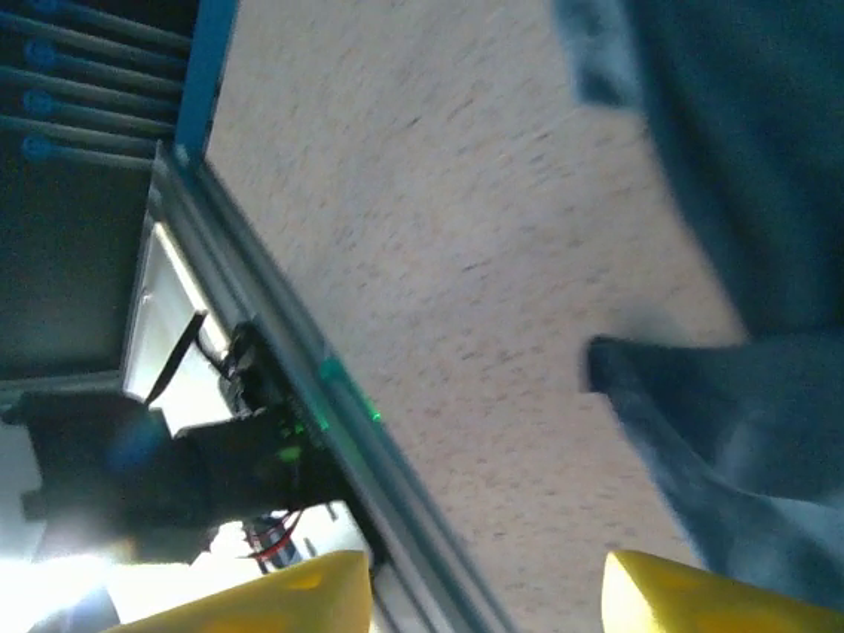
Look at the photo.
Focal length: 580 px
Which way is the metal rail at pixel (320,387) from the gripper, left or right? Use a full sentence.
In the photo, the metal rail at pixel (320,387) is found to the left of the gripper.
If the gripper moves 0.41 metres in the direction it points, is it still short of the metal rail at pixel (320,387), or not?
no
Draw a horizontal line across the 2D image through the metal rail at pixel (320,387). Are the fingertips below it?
Yes.
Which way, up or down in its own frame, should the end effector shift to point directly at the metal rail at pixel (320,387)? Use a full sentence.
To aim directly at the metal rail at pixel (320,387), the end effector must shift, in its own frame, down.
